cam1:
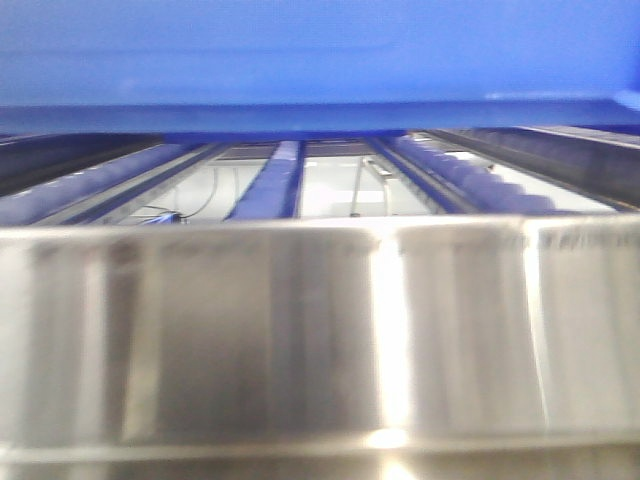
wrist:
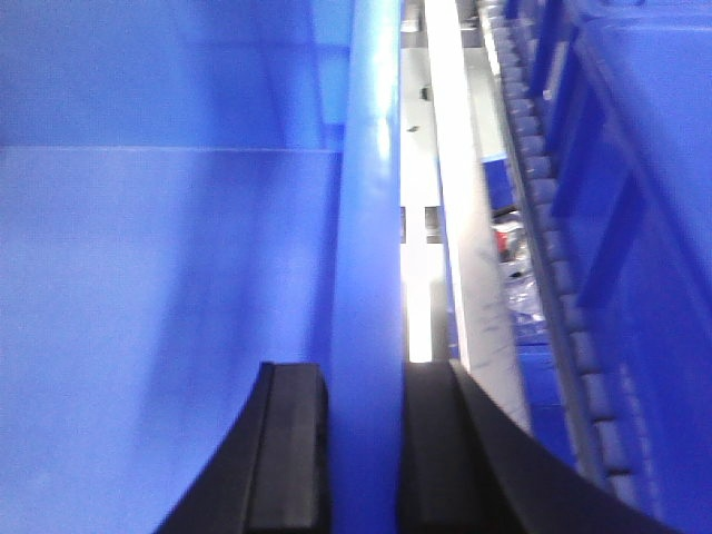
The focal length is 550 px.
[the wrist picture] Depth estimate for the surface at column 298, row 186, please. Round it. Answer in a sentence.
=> From where the picture was taken, the surface at column 298, row 186 is about 13 in away.
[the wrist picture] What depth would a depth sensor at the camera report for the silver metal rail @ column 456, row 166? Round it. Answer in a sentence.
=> The z-distance from the camera to the silver metal rail @ column 456, row 166 is 18 in.
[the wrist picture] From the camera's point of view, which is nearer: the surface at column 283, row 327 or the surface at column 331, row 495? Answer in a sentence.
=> Between the surface at column 283, row 327 and the surface at column 331, row 495, the one that comes first in depth is the surface at column 331, row 495.
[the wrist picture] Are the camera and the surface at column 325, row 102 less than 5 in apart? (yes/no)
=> No.
